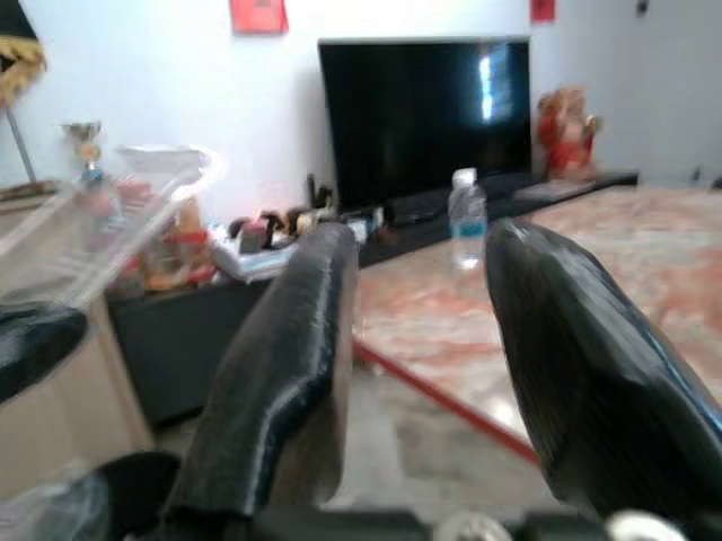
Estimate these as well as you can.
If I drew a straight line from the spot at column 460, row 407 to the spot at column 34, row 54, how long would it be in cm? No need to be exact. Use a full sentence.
The distance separating the spot at column 460, row 407 and the spot at column 34, row 54 is roughly 127 cm.
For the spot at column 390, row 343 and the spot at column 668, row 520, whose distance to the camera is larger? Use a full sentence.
In this photo, of the spot at column 390, row 343 and the spot at column 668, row 520, the more distant one is the spot at column 390, row 343.
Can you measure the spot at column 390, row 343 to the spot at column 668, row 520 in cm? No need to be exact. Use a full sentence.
As the crow flies, the spot at column 390, row 343 to the spot at column 668, row 520 is 46 cm.
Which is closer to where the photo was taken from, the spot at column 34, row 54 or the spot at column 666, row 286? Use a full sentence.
Of the spot at column 34, row 54 and the spot at column 666, row 286, the shallower in depth is the spot at column 666, row 286.
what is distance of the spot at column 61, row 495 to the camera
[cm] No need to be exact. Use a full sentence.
Seen from the camera, the spot at column 61, row 495 lies at a depth of 92 cm.
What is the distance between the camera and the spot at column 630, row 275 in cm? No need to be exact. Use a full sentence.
The spot at column 630, row 275 is at a depth of 59 cm.
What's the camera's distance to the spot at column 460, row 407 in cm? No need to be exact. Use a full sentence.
The z-distance from the camera to the spot at column 460, row 407 is 39 cm.
